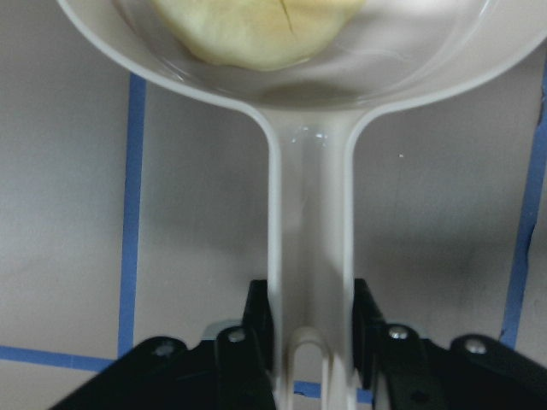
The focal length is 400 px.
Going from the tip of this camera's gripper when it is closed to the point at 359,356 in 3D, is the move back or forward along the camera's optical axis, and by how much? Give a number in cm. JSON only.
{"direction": "back", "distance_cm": 2.1}

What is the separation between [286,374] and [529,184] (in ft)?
0.603

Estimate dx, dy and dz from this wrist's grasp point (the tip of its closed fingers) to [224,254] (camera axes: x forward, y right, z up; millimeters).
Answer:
(84, -46, 7)

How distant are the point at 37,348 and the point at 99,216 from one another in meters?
0.096

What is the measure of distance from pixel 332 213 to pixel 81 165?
0.171 metres

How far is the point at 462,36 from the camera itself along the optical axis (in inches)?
7.63

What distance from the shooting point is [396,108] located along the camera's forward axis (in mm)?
141

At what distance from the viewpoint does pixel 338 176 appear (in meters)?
0.145

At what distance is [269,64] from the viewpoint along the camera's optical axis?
0.193 meters

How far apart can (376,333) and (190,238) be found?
15.2 cm

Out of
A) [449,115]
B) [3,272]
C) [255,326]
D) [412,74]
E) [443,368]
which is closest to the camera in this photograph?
[443,368]

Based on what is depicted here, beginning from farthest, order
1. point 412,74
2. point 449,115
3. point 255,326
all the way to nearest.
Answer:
1. point 449,115
2. point 412,74
3. point 255,326

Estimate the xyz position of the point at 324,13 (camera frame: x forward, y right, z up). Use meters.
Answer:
(0.190, 0.021, 0.091)

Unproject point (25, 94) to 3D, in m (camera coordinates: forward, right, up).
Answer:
(0.239, -0.153, 0.066)

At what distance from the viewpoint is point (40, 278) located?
0.250 metres

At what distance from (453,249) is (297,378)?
0.392 feet

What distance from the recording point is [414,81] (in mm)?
197

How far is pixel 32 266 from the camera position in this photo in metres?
0.249

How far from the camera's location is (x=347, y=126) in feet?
0.478

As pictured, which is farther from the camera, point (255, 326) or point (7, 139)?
point (7, 139)

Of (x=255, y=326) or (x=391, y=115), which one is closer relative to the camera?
(x=255, y=326)

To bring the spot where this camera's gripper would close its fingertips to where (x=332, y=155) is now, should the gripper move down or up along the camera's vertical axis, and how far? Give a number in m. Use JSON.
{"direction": "up", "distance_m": 0.057}

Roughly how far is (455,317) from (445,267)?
0.031m

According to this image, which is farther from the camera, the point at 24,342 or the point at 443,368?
the point at 24,342

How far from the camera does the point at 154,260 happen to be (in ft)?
0.805

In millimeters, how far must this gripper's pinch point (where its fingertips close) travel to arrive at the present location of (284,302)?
19

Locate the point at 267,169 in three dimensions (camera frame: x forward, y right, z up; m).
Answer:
(0.233, -0.008, 0.020)
